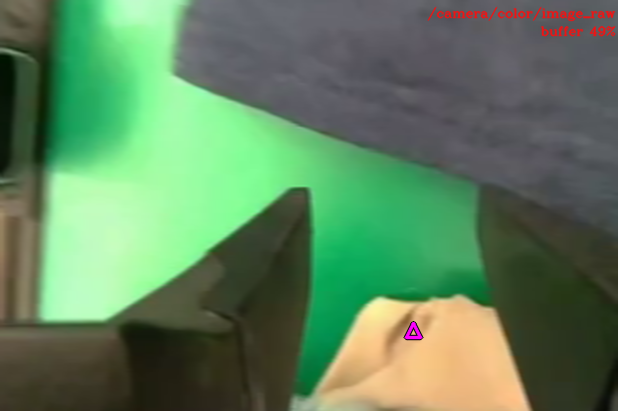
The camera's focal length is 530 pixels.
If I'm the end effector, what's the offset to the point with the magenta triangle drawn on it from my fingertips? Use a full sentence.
Seen from the gripper's frame, the fingertips reach the point with the magenta triangle drawn on it by moving 0.9 cm right, 4.3 cm down and 1.6 cm forward.
